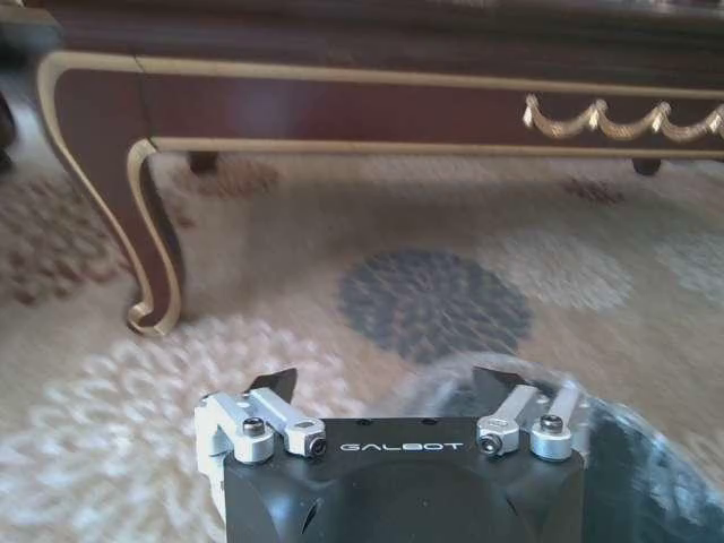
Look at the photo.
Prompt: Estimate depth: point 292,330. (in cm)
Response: About 75.9 cm.

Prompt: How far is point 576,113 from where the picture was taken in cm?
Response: About 64.6 cm.

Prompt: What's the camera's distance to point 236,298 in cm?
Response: About 82.1 cm.

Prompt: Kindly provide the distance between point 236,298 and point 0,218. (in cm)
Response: About 61.6 cm.

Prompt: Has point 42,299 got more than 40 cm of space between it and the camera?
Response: Yes.

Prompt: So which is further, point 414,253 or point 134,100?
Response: Point 414,253.

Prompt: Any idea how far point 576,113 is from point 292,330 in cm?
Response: About 55.4 cm.

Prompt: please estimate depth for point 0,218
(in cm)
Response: About 97.9 cm.

